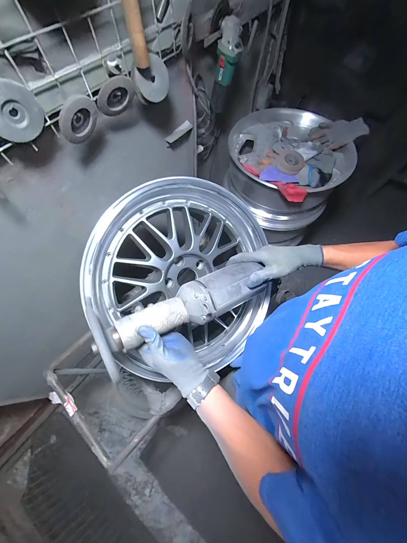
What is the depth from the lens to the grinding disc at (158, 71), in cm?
52.8
